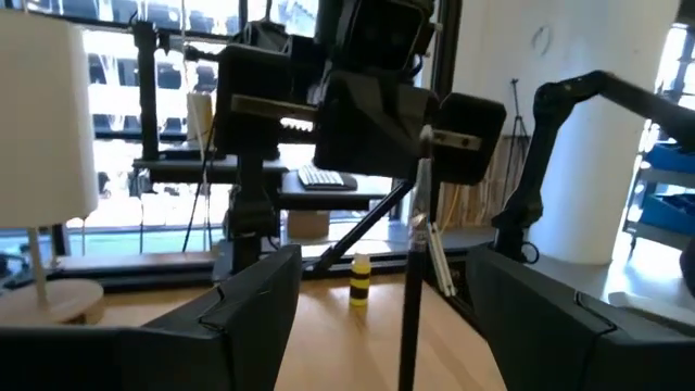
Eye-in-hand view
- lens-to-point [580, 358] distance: 6.1 cm
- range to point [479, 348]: 51.9 cm
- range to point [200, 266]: 67.7 cm
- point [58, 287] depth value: 54.1 cm
